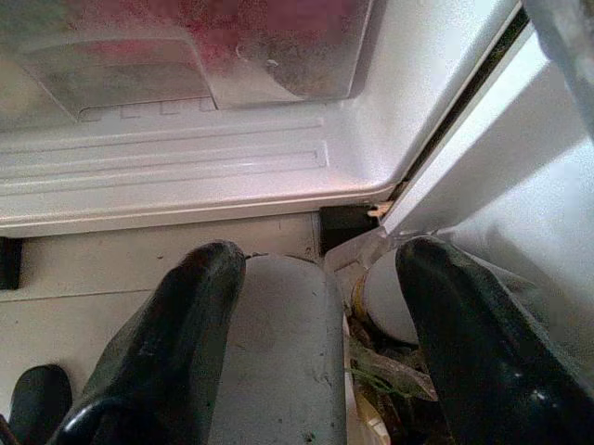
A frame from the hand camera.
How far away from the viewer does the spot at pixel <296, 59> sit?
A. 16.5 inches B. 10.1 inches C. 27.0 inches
A.

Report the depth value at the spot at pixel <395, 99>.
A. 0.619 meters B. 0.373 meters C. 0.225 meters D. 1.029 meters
B.

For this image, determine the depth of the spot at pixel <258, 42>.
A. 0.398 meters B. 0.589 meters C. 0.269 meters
A.

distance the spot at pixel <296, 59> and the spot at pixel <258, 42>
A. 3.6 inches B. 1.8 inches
B.

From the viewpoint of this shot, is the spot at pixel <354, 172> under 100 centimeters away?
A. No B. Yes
B.

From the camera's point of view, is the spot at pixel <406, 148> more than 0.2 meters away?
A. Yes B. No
A.

